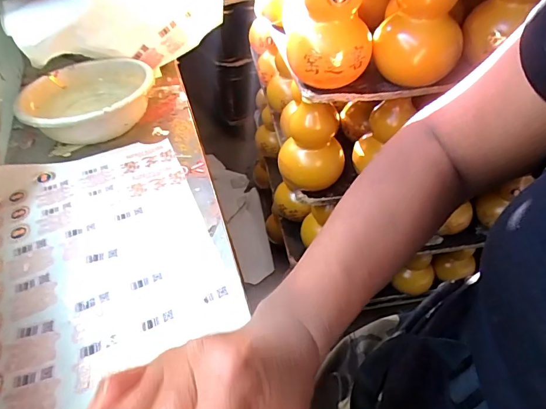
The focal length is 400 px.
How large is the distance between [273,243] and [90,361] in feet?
2.29

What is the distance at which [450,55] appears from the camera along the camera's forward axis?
46.8cm

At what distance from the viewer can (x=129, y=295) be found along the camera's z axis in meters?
0.40

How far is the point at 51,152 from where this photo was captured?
1.872 ft

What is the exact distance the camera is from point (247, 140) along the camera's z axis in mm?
1584

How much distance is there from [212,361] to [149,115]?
0.54 meters

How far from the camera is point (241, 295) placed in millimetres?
383

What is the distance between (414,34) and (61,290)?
0.47 meters

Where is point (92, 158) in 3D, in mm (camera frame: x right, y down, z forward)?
(-247, -63, 549)

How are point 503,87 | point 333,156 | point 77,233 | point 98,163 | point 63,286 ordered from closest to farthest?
point 503,87 → point 63,286 → point 77,233 → point 98,163 → point 333,156

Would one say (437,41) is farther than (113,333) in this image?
Yes

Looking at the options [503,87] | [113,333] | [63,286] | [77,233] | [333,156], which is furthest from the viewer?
[333,156]

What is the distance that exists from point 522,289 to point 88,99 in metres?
0.64

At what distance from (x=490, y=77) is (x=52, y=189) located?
19.26 inches

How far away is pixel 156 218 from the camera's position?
1.511 feet

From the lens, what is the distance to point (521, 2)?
46.2 cm

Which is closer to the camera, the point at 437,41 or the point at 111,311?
the point at 111,311

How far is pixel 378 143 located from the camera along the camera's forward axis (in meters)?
0.60

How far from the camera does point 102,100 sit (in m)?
0.64

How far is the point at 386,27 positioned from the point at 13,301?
50.2 cm

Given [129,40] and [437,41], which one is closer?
[437,41]

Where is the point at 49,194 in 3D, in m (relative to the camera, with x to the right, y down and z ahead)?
(-0.277, -0.012, 0.498)

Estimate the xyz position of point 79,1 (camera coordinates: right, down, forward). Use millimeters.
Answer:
(-281, -295, 583)
